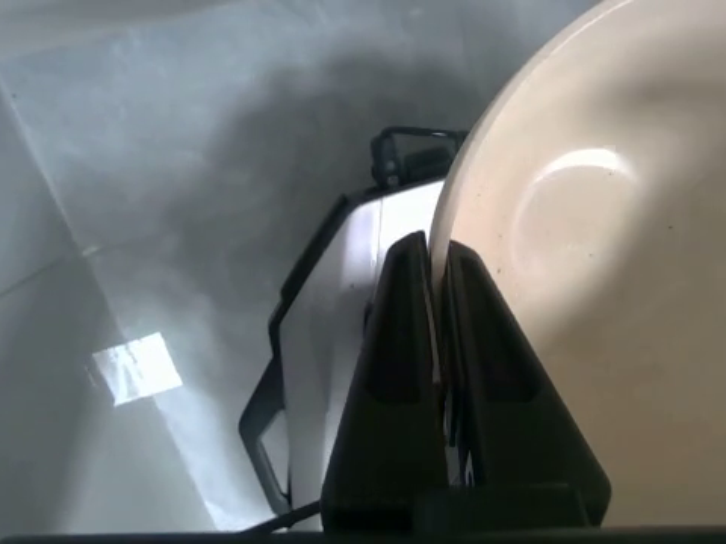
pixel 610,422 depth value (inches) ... 5.8
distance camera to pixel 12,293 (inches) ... 20.6
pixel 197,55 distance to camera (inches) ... 24.0
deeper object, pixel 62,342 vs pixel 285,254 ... pixel 285,254
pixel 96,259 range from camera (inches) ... 26.7
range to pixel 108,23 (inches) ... 21.9
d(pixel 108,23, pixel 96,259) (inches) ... 11.6
